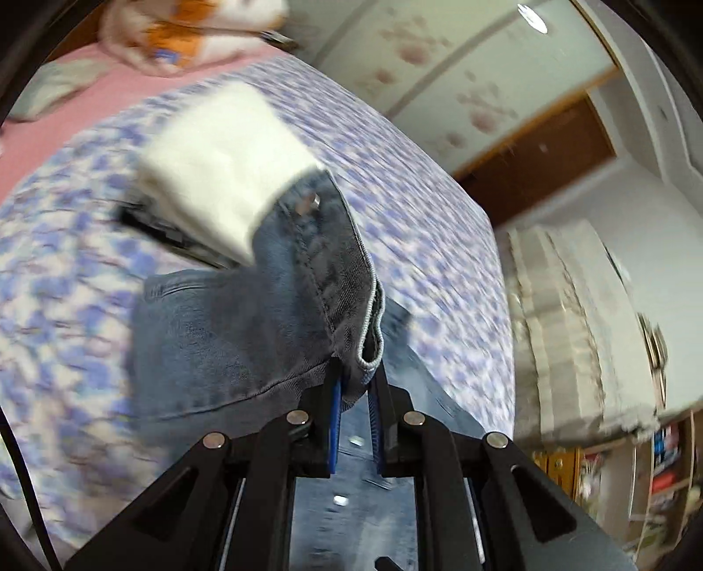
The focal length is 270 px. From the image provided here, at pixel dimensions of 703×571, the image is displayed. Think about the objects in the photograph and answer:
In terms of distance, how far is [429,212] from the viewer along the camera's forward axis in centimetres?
98.1

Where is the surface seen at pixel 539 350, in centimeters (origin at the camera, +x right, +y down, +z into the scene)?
(104.1, 29.2, 119.9)

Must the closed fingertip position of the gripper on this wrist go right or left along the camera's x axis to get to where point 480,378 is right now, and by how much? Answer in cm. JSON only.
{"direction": "right", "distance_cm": 39.4}

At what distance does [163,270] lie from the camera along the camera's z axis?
0.338m

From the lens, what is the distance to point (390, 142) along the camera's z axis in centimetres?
109.3

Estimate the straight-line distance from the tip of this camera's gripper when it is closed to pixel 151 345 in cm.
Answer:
30.5

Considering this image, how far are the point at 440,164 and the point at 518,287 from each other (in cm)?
113.0

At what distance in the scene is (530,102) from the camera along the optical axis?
4.090 ft

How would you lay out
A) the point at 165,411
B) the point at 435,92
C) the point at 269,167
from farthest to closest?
the point at 435,92 > the point at 269,167 > the point at 165,411

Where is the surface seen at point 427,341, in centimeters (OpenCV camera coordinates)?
(18.9, 10.7, 63.5)

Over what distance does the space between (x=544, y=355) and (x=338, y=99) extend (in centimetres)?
165.2

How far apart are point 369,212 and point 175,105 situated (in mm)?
607

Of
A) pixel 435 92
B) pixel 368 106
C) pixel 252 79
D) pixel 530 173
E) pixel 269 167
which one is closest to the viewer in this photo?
pixel 269 167

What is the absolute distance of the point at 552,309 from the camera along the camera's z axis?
126.5 centimetres

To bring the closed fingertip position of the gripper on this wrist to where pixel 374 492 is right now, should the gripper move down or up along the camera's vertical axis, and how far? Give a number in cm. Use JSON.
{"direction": "down", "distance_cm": 31.6}

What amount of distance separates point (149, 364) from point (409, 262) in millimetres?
651

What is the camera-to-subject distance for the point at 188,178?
0.934ft

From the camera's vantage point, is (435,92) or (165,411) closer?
(165,411)

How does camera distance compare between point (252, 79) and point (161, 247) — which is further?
point (252, 79)

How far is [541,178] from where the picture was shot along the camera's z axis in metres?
2.168

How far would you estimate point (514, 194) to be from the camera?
2439 mm

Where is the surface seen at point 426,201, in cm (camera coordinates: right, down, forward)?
(30.6, -38.5, 100.9)

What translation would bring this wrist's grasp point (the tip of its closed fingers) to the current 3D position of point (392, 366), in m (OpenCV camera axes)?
(0.085, 0.103, 0.396)

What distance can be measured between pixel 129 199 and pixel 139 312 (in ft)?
0.577

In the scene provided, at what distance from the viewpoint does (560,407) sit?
3.091 feet

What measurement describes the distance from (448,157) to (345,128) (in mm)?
1322
